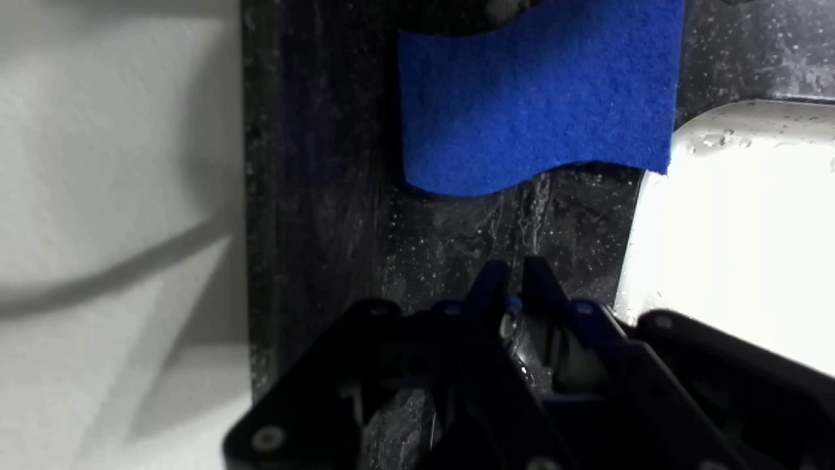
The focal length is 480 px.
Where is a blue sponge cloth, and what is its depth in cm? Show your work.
Pixel: (537, 95)
Opposite edges: (401, 111), (676, 77)
Size in the image = √((676 - 401)² + (111 - 77)²) = 277 px
True size ≈ 11.0 cm
Depth = focal length · true size / size in the image = 480 · 11.0 / 277 = 19.1 cm
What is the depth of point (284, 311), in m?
0.167
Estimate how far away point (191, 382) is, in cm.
14.5
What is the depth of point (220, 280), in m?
0.149
